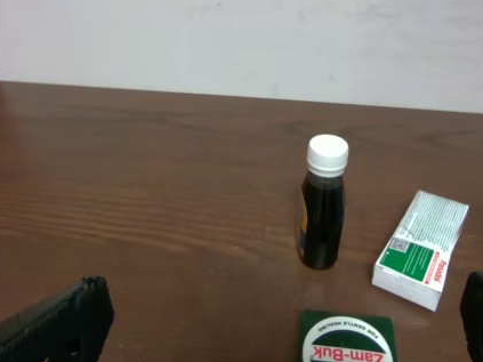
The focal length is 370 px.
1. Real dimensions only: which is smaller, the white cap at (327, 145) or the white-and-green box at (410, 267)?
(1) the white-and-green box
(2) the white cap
(2) the white cap
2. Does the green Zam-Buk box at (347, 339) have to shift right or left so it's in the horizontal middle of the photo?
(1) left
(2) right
(1) left
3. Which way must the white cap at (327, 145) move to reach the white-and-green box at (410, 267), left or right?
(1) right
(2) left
(1) right
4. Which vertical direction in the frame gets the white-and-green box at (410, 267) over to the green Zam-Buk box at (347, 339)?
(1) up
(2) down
(2) down
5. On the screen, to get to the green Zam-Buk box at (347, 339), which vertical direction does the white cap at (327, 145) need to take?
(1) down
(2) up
(1) down
